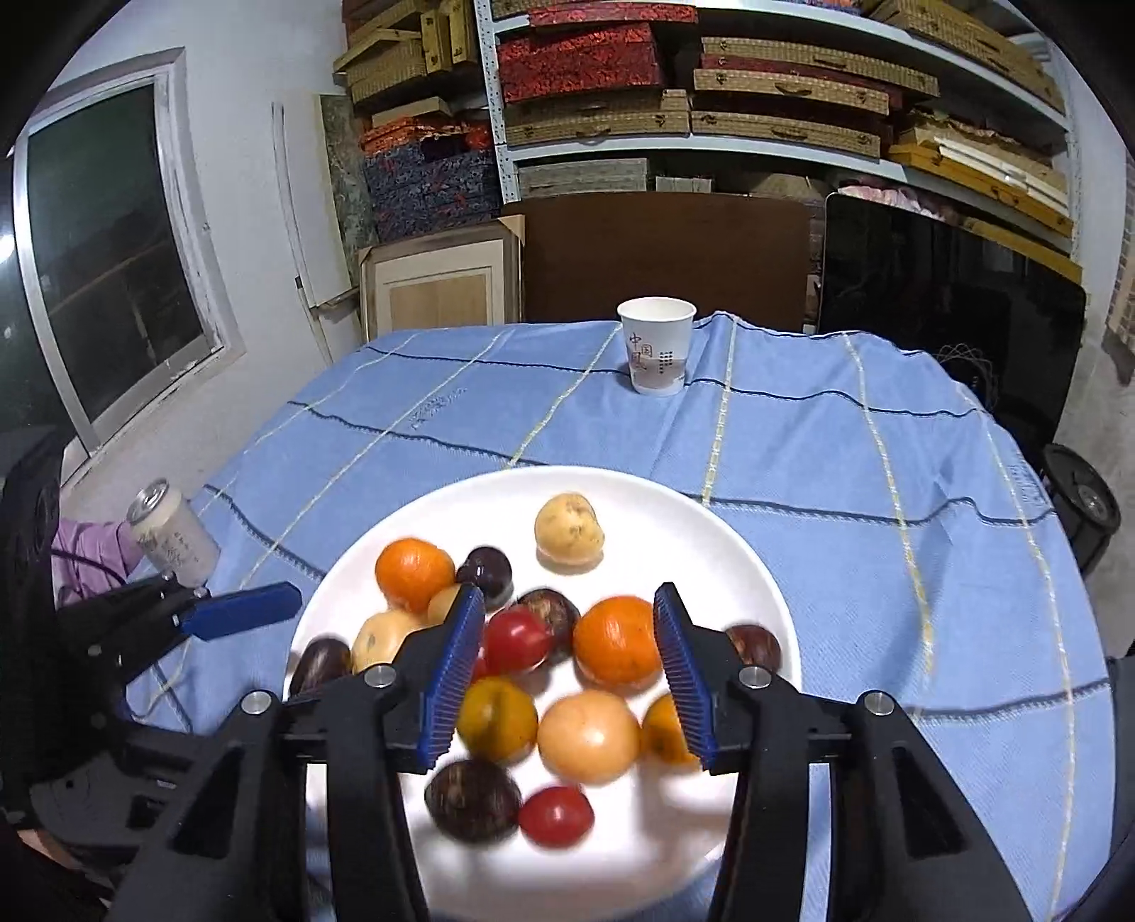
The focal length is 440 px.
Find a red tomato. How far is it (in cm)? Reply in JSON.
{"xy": [557, 818], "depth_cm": 12.9}
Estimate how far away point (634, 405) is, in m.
0.407
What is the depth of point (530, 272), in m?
1.212
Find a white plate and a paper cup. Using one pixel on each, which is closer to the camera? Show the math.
White plate: at (660, 827), depth ≈ 13.7 cm
Paper cup: at (656, 325), depth ≈ 36.0 cm
Comparison: 13.7 < 36.0
Closer to the camera: white plate
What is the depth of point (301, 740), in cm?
6.1
